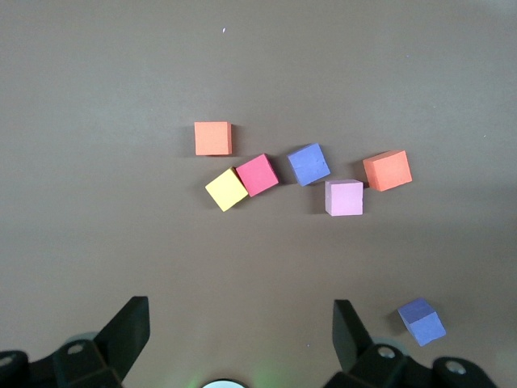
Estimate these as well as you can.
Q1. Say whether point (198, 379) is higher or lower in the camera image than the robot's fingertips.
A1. lower

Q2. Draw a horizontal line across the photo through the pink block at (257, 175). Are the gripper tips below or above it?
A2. below

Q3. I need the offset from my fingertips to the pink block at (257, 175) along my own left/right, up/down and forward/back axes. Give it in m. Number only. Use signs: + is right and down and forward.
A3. 0.003, -0.065, 0.426

